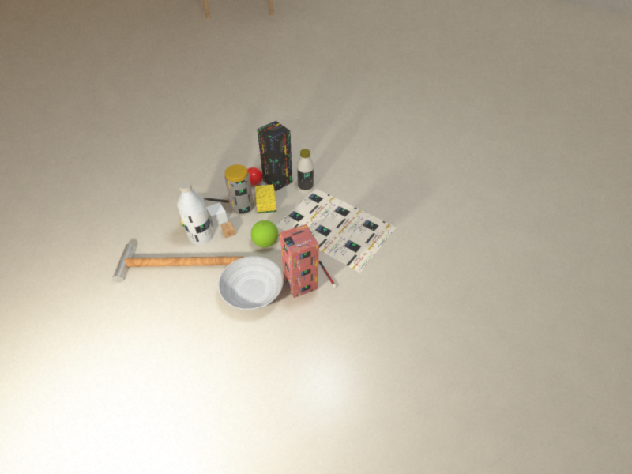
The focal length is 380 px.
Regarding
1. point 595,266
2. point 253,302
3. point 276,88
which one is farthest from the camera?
point 276,88

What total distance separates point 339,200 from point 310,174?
122 millimetres

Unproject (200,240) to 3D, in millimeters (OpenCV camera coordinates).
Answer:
(-326, 10, 1064)

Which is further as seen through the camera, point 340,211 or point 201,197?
point 340,211

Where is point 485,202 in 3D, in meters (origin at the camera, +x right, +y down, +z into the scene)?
(0.543, -0.110, 1.211)

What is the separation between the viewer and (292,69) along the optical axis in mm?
1822

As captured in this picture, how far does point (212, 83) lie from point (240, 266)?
1096 millimetres

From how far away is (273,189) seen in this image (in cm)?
118.9

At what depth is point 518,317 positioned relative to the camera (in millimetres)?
933

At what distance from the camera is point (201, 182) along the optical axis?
1259 millimetres

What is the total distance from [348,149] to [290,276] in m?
0.659

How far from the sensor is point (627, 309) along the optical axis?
95.4 centimetres

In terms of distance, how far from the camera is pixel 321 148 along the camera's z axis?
1398 millimetres

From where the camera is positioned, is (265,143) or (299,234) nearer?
(299,234)

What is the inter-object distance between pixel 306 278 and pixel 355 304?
14.4 cm

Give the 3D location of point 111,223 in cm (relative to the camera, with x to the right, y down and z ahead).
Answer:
(-61.1, -4.1, 113.1)

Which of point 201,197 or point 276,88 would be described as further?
point 276,88

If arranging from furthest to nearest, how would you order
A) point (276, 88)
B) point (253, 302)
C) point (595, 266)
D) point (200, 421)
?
point (276, 88)
point (595, 266)
point (253, 302)
point (200, 421)

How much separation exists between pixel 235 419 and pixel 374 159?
95.4cm

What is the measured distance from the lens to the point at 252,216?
1.158 meters

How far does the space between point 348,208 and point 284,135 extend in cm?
29.6

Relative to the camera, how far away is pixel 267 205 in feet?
3.760

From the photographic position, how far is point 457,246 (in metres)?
1.087
